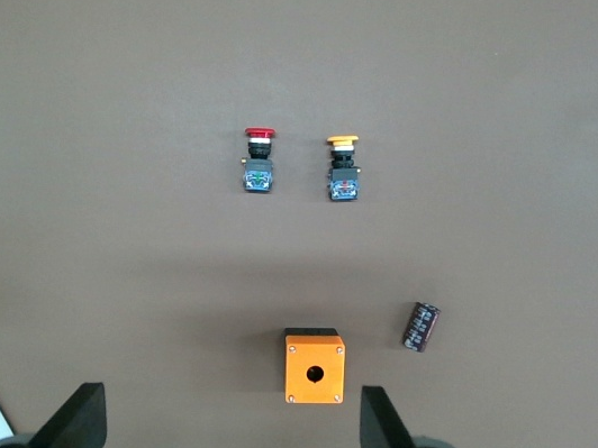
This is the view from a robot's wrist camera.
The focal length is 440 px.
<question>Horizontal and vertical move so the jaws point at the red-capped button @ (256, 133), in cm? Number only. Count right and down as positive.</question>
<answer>(0.3, -14.6)</answer>
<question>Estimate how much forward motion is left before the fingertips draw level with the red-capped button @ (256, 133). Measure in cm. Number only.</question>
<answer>39.1</answer>
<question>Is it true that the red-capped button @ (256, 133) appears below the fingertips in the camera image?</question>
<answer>no</answer>
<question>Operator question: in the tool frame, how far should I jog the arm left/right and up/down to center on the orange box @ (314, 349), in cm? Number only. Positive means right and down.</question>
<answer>(7.4, 12.1)</answer>
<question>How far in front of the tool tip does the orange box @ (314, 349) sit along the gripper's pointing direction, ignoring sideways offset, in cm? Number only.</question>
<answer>36.4</answer>
